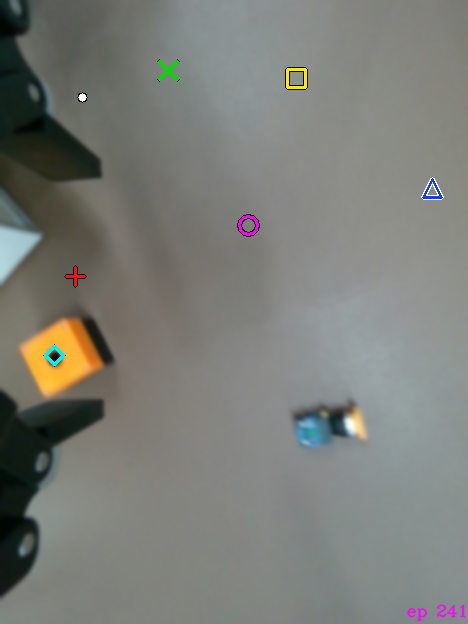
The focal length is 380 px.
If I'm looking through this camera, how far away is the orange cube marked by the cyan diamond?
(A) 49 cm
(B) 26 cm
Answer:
A
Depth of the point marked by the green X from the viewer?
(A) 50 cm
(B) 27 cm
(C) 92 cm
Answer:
A
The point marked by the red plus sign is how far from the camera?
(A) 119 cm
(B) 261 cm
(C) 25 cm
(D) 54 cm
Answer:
D
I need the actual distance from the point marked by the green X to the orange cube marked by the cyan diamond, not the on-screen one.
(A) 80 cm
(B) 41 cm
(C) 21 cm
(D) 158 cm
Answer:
B
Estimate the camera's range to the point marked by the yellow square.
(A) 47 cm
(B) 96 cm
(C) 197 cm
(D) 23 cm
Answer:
A
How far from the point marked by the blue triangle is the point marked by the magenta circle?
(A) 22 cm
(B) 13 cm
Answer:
A
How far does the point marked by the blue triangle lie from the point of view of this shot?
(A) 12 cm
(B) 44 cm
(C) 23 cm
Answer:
B
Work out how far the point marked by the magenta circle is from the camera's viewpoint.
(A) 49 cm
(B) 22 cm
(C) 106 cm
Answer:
A
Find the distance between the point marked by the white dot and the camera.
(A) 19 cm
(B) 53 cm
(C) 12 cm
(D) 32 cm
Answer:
B
